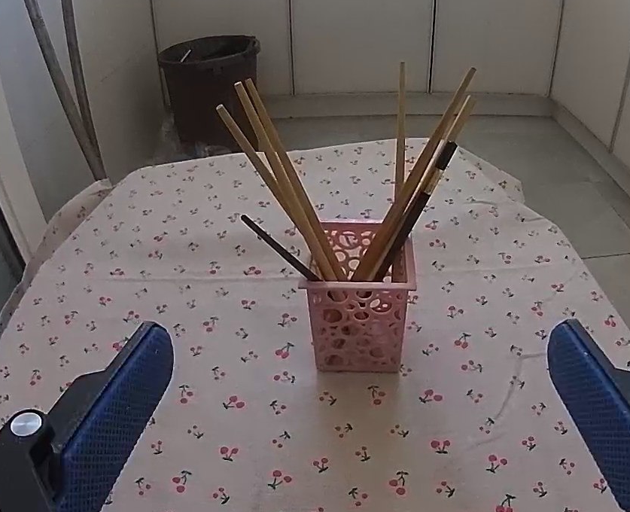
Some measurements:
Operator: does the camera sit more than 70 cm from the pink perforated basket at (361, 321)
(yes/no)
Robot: no
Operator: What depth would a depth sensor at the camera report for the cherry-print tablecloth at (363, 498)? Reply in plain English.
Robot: It's roughly 28.9 cm from the lens.
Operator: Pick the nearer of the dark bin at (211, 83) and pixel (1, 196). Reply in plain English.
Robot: Should be pixel (1, 196).
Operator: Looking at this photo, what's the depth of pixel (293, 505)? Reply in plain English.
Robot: Looks like 28.8 cm.
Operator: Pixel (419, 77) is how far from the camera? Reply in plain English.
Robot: It's roughly 128.5 cm from the lens.
